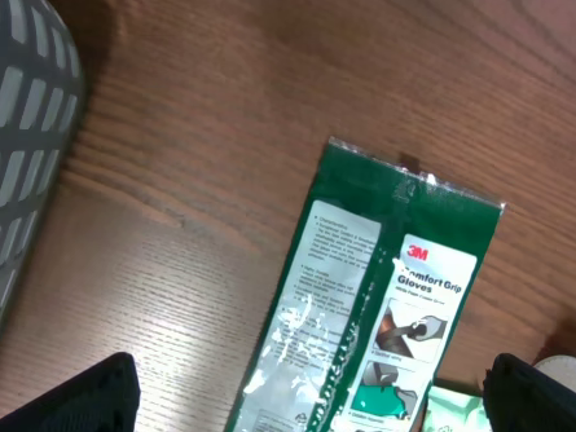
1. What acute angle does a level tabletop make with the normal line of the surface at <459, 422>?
73 degrees
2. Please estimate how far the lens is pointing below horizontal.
82 degrees
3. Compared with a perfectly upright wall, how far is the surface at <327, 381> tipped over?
85 degrees
